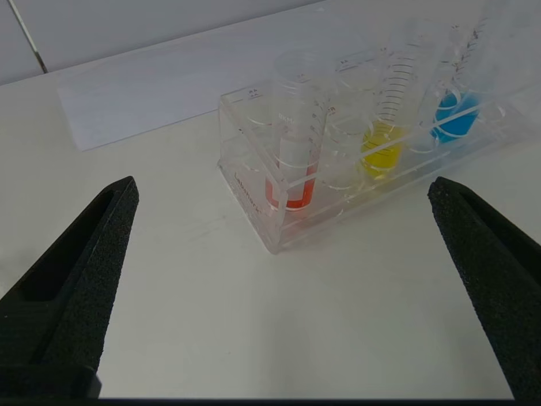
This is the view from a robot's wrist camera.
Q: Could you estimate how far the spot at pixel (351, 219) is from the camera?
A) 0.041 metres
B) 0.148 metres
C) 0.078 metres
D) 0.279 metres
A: D) 0.279 metres
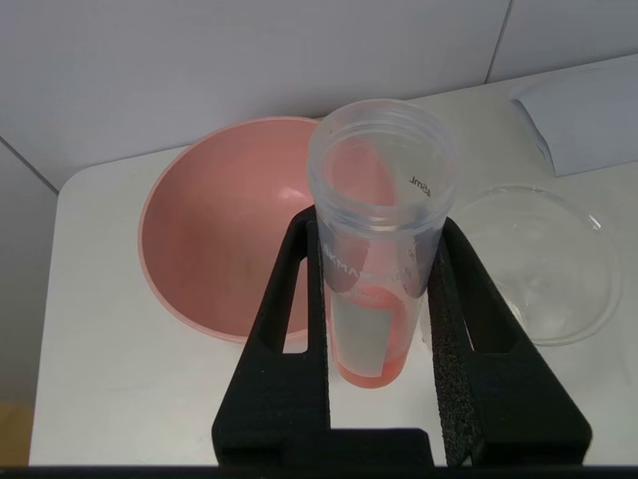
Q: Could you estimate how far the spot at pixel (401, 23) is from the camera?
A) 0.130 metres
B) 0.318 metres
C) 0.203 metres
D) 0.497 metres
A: B) 0.318 metres
